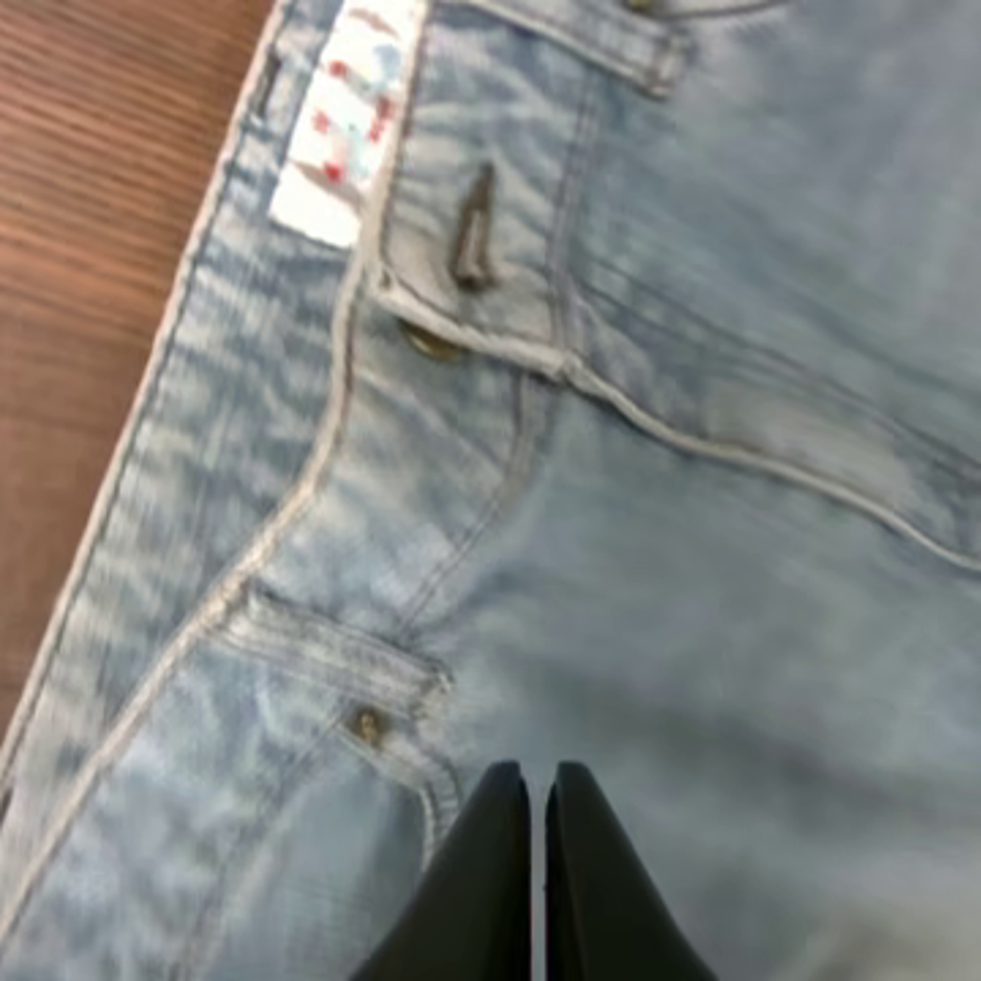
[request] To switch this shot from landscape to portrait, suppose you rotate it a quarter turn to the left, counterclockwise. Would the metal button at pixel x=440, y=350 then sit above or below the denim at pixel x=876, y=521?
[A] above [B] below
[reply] B
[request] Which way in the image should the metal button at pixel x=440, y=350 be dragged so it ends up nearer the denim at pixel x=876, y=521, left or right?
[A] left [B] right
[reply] B
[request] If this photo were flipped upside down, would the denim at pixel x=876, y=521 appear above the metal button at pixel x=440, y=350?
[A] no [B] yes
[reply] B
